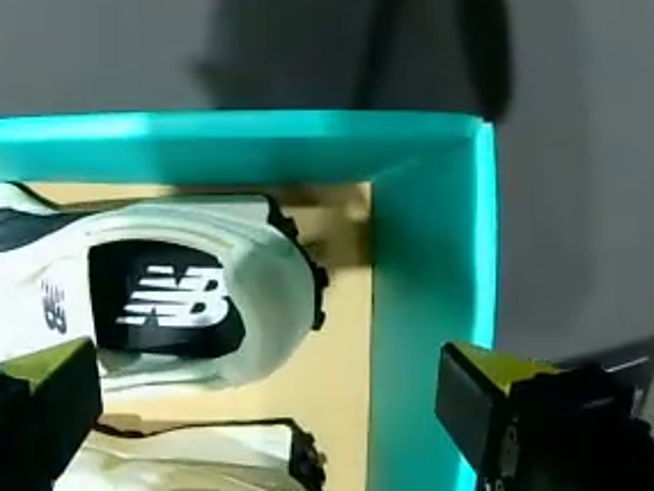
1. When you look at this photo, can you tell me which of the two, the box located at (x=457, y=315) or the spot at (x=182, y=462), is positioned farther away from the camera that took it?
That would be the spot at (x=182, y=462).
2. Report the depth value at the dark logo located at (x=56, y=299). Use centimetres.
I'd say 17.0 centimetres.
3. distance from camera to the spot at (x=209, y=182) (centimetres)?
25.7 centimetres, roughly.
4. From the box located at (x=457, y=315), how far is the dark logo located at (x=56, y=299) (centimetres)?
Around 15.3 centimetres, point to point.
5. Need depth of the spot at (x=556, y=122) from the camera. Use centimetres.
30.9 centimetres from the camera.
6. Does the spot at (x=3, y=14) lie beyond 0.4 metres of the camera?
No.
